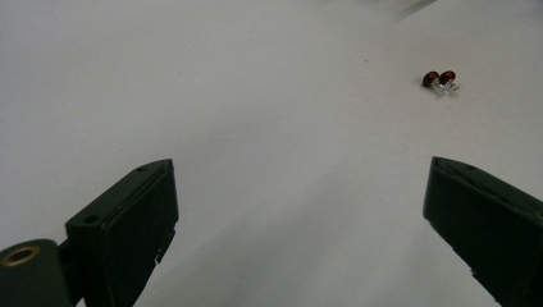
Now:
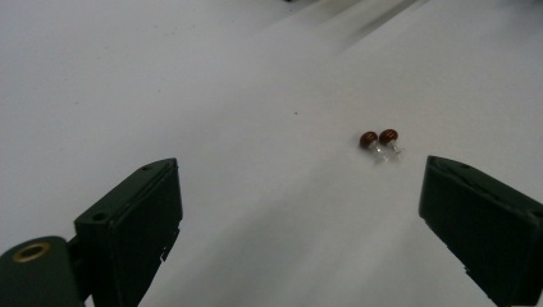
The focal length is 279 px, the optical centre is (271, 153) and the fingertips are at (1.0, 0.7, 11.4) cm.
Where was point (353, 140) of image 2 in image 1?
[416, 79]
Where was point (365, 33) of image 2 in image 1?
[417, 9]
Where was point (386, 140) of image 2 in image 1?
[445, 79]
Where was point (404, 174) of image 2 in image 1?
[462, 104]
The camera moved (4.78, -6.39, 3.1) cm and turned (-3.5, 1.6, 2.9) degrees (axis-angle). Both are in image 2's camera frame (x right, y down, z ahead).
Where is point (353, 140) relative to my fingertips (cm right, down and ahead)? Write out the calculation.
In image 1: (416, 79)
Lens distortion: small
With the camera's turn undone = (416, 79) rotated by (3.5, -1.6, -2.9) degrees = (405, 54)
Shift in y = 54 − 140 = -86 px
Pixels from centre = 54 − 153 = -99 px
Depth = (focal length × move down − pixels from centre × move ahead) / shift = (279 × (-6.39) − (-99) × 3.1) / (-86) = (-1782.81 − (-306.9)) / (-86) = -1475.91 / (-86) = 17.2 cm
Right of the camera = (x − centre x) × depth / focal length = (353 − 271) × 17.2 / 279 = 5.1 cm
Down from the camera = (y − centre y) × depth / focal length = (140 − 153) × 17.2 / 279 = -0.8 cm
From the fingertips = (right, down, depth) − fingertips = (5.1, -0.8, 17.2) − (1.0, 0.7, 11.4) = (4.1, -1.5, 5.8) cm
Would the fingertips close on that exact spot? no
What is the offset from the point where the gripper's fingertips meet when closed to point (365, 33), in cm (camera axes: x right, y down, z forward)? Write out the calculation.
In image 1: (417, 9)
Lens distortion: small
With the camera's turn undone = (417, 9) rotated by (3.5, -1.6, -2.9) degrees = (404, -18)
Shift in y = -18 − 33 = -51 px
Pixels from centre = -18 − 153 = -171 px
Depth = (focal length × move down − pixels from centre × move ahead) / shift = (279 × (-6.39) − (-171) × 3.1) / (-51) = (-1782.81 − (-530.1)) / (-51) = -1252.71 / (-51) = 24.6 cm
Right of the camera = (x − centre x) × depth / focal length = (365 − 271) × 24.6 / 279 = 8.3 cm
Down from the camera = (y − centre y) × depth / focal length = (33 − 153) × 24.6 / 279 = -10.6 cm
From the fingertips = (right, down, depth) − fingertips = (8.3, -10.6, 24.6) − (1.0, 0.7, 11.4) = (7.3, -11.3, 13.2) cm
Would the fingertips close on that exact spot? no
